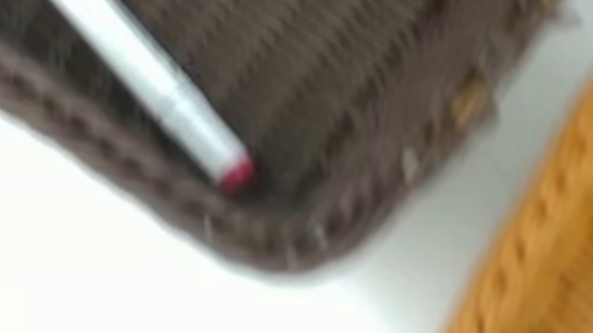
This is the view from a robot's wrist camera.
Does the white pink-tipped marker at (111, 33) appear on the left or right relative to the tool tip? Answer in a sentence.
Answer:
To center on the white pink-tipped marker at (111, 33), the arm must translate left.
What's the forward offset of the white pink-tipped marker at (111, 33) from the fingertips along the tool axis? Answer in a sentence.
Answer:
The fingertips would draw level with the white pink-tipped marker at (111, 33) after a forward move of 26.5 centimetres.
